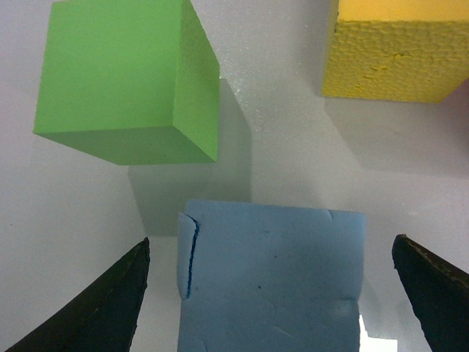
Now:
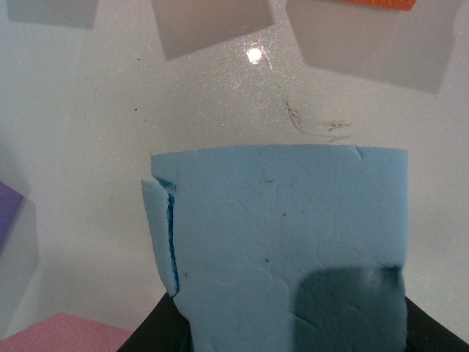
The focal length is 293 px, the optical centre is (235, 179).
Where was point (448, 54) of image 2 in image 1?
out of view
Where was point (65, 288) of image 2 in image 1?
out of view
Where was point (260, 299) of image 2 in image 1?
moved
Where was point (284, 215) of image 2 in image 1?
moved
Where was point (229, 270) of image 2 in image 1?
moved
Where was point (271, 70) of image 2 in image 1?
out of view
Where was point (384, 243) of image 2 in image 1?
moved
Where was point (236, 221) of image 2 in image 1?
moved
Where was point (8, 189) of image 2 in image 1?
out of view
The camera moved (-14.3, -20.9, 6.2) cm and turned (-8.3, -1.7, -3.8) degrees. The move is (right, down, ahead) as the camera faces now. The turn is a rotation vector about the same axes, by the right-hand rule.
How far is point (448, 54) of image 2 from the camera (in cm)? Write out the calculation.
Match in image 1: out of view, so can't triangulate
Estimated depth ≈ 13.1 cm
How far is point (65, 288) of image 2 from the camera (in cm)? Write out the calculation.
Match in image 1: out of view, so can't triangulate
Estimated depth ≈ 16.6 cm
